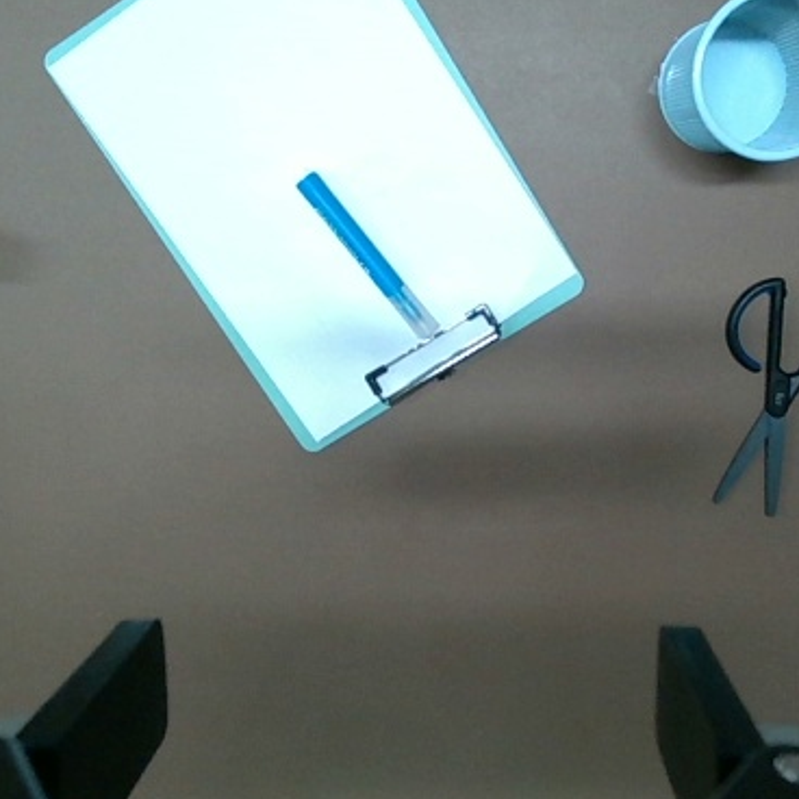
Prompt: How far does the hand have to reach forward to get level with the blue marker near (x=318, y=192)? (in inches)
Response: The blue marker near (x=318, y=192): 15.2 in.

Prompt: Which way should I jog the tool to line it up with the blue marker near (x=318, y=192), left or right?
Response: I'm going with left.

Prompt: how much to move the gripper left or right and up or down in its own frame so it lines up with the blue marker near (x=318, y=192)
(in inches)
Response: You'd move 3.3 in left and 4.4 in up.

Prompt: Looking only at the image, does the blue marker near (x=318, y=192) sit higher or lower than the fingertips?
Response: In the image, the blue marker near (x=318, y=192) appears higher than the fingertips.

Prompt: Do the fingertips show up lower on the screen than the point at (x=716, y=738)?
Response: No.

